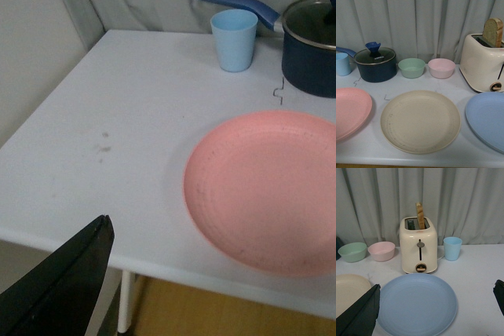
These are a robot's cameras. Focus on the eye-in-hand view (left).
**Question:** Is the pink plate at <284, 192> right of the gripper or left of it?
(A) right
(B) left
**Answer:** A

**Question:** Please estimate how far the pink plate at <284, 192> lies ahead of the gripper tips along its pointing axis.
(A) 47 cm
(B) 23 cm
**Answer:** B

